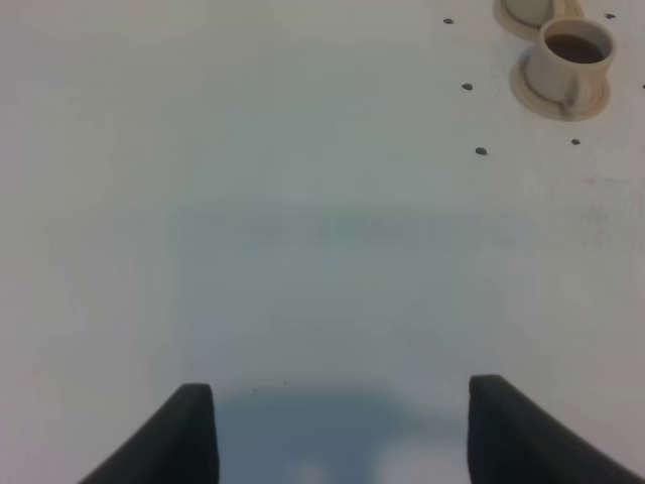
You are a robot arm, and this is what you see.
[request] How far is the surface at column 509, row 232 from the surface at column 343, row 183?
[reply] 112 mm.
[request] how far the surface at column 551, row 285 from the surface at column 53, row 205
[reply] 311 mm.
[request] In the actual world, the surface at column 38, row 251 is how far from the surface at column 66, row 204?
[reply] 36 mm.
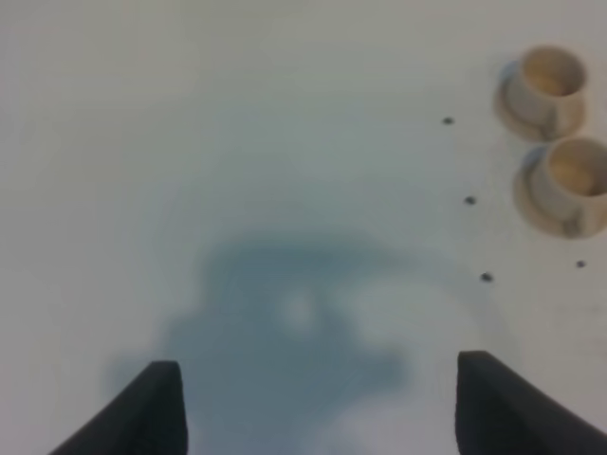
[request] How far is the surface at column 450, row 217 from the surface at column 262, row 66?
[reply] 200 mm.
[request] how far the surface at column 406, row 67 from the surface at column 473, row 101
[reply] 62 mm.
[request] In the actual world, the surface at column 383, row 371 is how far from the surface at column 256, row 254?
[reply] 119 mm.
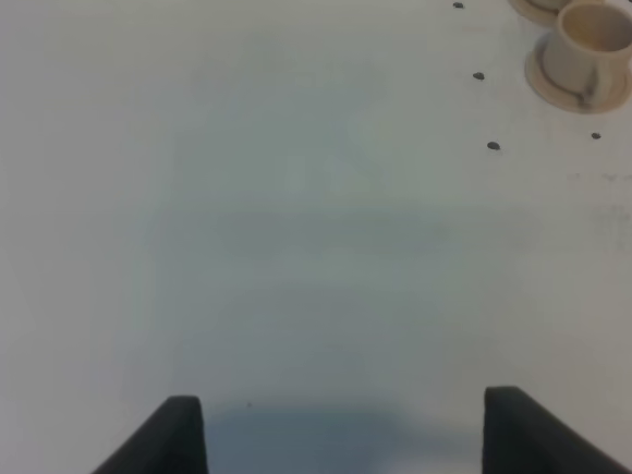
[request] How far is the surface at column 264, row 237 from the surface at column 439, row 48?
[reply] 199 mm.
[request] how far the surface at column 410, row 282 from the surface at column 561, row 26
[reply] 199 mm.
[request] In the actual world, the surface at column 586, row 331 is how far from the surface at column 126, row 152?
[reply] 288 mm.
